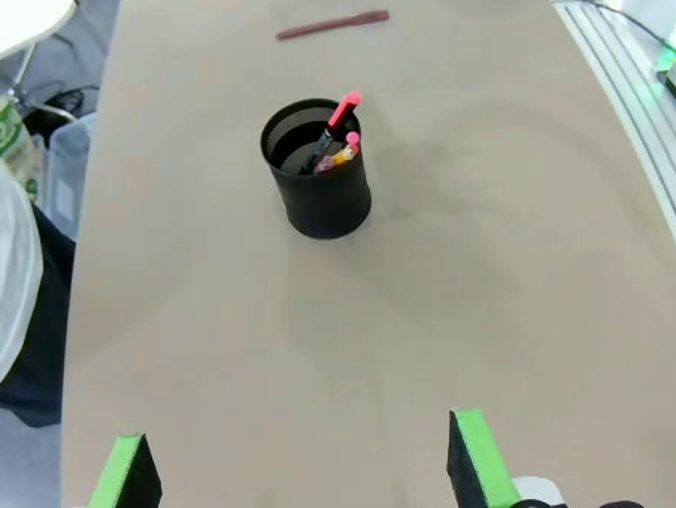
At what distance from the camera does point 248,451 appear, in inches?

16.5 inches, roughly.

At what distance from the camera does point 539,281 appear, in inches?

17.8 inches, roughly.

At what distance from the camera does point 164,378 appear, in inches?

18.1 inches, roughly.

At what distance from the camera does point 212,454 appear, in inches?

16.6 inches, roughly.

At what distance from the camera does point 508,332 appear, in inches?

17.2 inches, roughly.

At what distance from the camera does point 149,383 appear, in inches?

18.0 inches, roughly.

